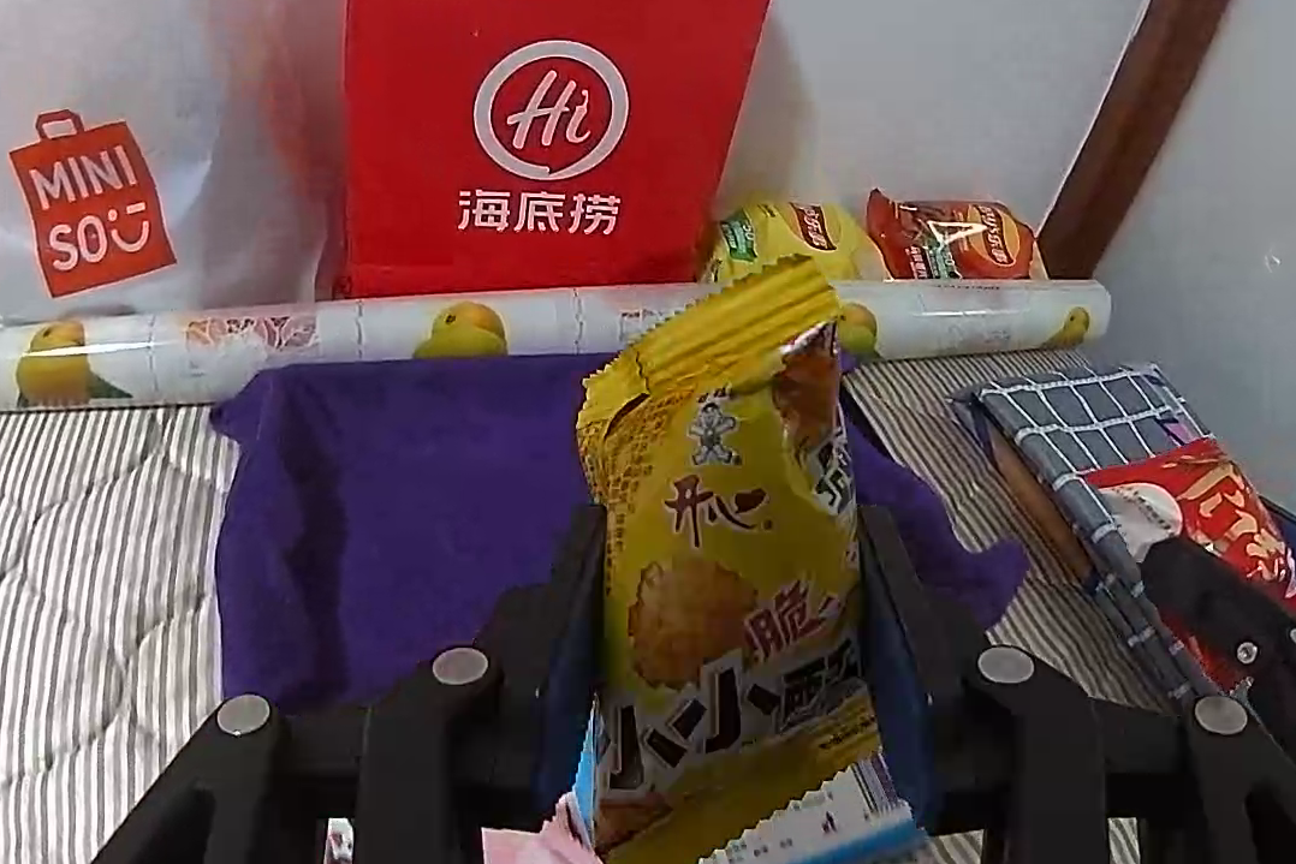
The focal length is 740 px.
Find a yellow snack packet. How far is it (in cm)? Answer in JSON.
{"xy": [731, 699], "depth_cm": 8.9}
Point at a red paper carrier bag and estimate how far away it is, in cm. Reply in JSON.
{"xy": [551, 43], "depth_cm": 35.0}
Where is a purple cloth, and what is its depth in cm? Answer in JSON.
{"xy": [397, 493], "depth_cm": 33.8}
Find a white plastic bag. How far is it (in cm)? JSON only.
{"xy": [156, 152], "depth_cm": 27.2}
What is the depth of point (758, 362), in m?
0.098
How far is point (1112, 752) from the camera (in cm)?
6.4
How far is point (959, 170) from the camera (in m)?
0.673
